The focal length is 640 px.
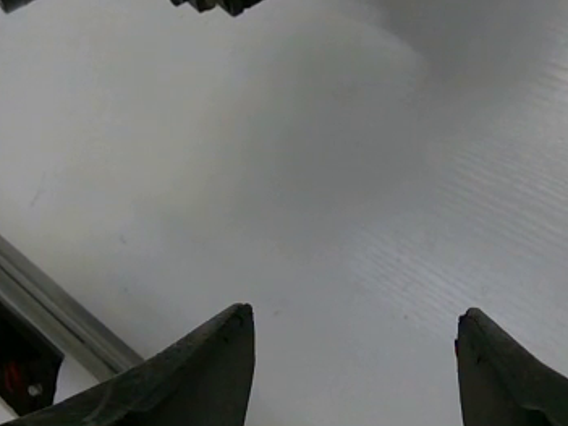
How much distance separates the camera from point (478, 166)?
1.014 ft

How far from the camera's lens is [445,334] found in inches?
13.09

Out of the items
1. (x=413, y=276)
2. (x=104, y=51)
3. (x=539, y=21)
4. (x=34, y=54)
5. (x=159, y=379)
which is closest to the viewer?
(x=159, y=379)

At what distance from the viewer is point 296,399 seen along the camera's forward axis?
414mm

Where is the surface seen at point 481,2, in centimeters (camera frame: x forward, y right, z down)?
(29.9, 9.5, -10.2)

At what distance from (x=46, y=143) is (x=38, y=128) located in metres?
0.016

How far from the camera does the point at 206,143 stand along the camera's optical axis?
44.1 cm

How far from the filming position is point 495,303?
31.0 centimetres

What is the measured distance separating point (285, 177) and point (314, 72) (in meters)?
0.067

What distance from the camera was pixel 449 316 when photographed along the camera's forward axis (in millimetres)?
330

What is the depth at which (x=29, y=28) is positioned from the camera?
572mm

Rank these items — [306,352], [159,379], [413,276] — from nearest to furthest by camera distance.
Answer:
[159,379] → [413,276] → [306,352]

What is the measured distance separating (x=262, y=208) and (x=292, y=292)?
0.057 m

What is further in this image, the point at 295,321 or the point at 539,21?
the point at 295,321

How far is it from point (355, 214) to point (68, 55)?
0.983 ft

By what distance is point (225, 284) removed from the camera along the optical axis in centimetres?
44.6

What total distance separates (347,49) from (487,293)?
0.154m

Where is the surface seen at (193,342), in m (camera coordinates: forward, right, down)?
(0.119, -0.016, 0.024)

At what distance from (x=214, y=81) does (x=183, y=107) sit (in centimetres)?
3.5

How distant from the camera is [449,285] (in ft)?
1.075

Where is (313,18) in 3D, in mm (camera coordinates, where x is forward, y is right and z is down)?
(369, 17, -111)

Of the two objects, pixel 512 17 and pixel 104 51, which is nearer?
pixel 512 17

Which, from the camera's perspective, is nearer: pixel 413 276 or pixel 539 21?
pixel 539 21
